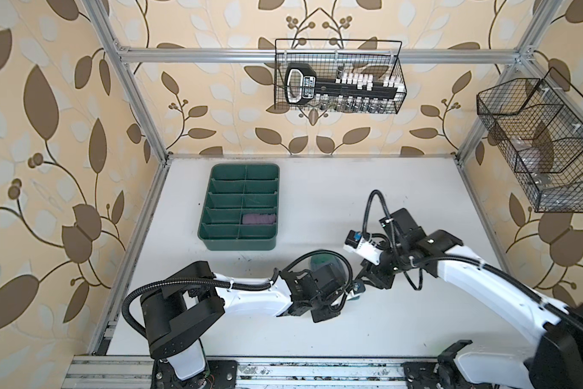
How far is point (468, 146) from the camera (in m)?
1.193
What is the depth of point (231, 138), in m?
1.195
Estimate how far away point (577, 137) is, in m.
0.719
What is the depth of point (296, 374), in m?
0.761
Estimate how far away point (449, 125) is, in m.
1.149
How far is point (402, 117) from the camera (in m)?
1.129
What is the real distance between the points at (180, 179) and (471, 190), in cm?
109.4
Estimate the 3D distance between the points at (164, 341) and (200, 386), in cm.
31.4
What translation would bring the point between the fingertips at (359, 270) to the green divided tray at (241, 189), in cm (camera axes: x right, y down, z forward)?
-34.8, -21.3, 22.6
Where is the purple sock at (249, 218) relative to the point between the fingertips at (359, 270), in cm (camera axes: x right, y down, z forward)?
-31.0, -12.1, 16.1
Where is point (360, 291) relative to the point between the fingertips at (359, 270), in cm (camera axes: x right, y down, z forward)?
-1.5, 2.9, -7.8
